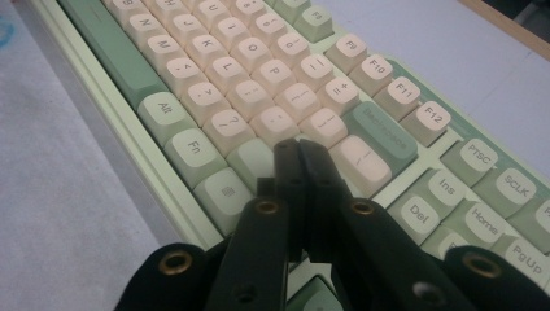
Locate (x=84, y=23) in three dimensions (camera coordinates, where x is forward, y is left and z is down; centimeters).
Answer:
(13.8, 9.4, -6.5)

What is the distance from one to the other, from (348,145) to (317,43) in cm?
7.3

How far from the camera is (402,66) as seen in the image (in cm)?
16.5

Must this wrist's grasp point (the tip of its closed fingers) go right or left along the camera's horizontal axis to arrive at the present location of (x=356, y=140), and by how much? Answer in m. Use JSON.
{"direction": "right", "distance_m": 0.028}

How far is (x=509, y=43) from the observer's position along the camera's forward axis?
0.273m

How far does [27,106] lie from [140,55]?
0.209 feet

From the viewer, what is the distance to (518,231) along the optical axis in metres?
0.123

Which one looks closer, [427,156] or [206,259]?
[206,259]

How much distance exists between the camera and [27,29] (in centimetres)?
16.5

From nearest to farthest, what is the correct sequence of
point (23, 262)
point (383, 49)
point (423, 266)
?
point (423, 266) < point (23, 262) < point (383, 49)

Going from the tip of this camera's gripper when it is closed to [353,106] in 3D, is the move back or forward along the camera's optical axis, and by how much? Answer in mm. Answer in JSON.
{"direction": "forward", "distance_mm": 28}

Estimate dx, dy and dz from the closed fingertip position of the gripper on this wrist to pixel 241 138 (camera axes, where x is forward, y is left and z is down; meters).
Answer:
(0.008, 0.023, -0.014)

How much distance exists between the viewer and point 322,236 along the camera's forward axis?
0.251 feet

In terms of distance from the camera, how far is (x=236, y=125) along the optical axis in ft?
0.400

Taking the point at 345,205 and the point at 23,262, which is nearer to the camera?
the point at 345,205

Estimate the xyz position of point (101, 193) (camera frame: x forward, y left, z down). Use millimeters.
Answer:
(125, 77, 17)

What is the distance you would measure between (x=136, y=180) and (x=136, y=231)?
24 mm

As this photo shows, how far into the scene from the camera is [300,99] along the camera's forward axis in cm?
13.5

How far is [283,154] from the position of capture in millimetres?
92

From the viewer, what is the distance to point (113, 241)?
116 millimetres

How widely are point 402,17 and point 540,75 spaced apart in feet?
0.438

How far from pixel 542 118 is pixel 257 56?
9.19 inches

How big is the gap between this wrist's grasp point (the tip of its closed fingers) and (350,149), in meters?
0.029

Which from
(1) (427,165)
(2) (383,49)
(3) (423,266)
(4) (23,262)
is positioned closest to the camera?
(3) (423,266)

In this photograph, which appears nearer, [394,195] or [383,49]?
[394,195]

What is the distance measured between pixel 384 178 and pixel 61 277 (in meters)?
0.135

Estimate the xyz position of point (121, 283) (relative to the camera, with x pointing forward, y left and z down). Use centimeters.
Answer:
(10.9, 6.0, 5.0)
